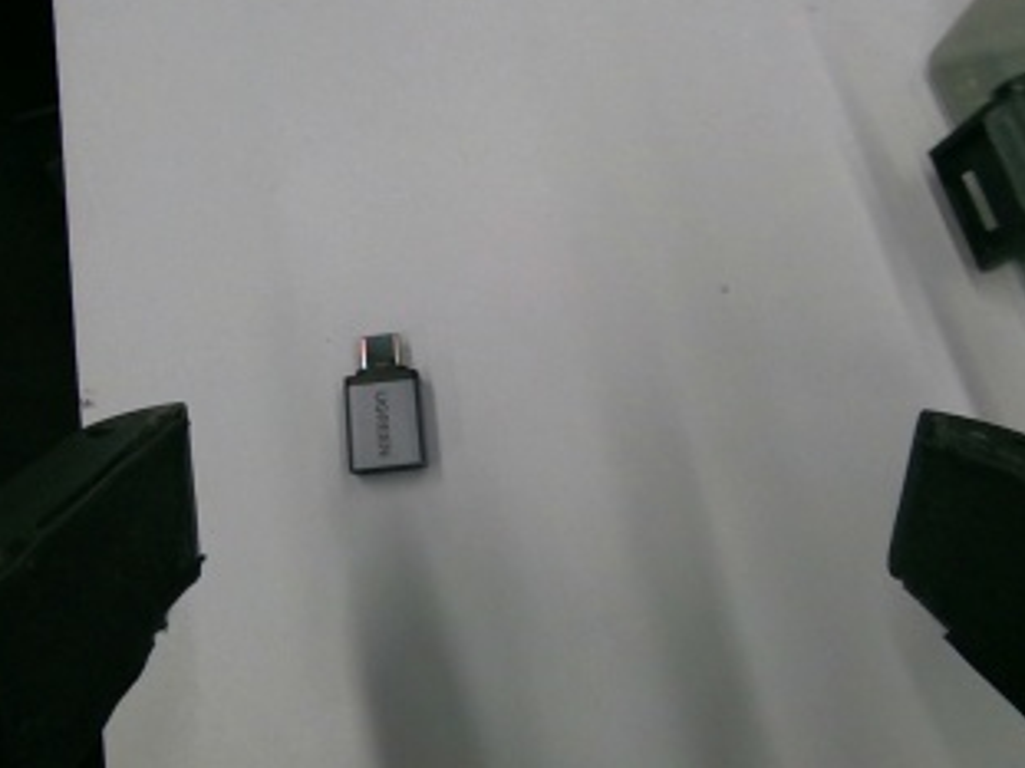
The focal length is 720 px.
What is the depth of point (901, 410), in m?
0.14
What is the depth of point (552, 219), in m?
0.15
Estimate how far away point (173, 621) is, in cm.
13.2
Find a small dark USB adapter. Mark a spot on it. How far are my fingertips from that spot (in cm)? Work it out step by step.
Where the fingertips would meet: at (526, 414), depth ≈ 11.2 cm
Small dark USB adapter: at (380, 387), depth ≈ 13.5 cm
Ahead = object depth - fingertip depth = 13.5 - 11.2 = 2.3 cm
Right of the fingertips ≈ -2.6 cm
Down from the fingertips ≈ -0.4 cm
Straight-line distance = sqrt(ahead^2 + right^2 + down^2) = sqrt(2.3^2 + (-2.6)^2 + (-0.4)^2) = 3.5 cm
